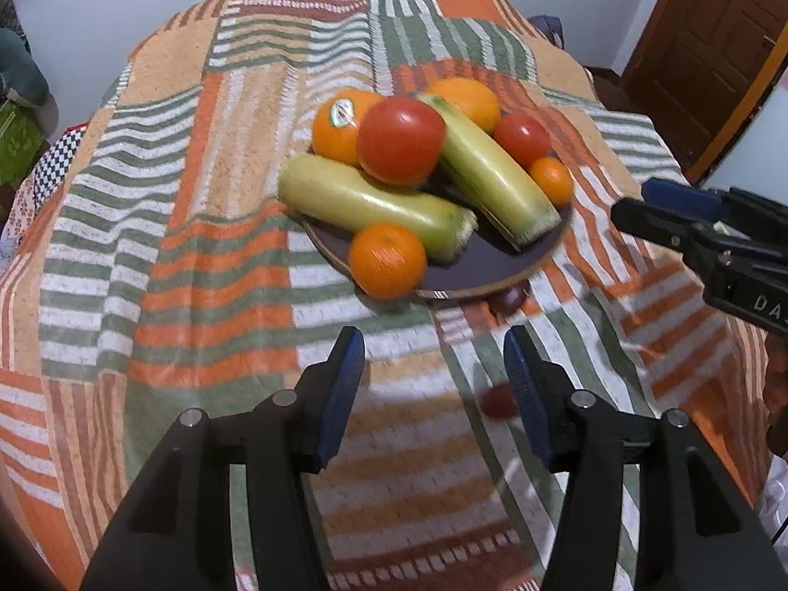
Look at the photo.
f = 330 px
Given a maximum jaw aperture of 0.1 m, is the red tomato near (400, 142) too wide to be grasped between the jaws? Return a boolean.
False

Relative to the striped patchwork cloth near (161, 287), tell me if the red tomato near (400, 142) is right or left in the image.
Right.

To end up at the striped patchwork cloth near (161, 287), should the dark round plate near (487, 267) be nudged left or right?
Left.

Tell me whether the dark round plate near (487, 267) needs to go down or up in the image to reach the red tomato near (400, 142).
Up.

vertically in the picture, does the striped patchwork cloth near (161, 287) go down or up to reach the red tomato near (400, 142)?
Up.

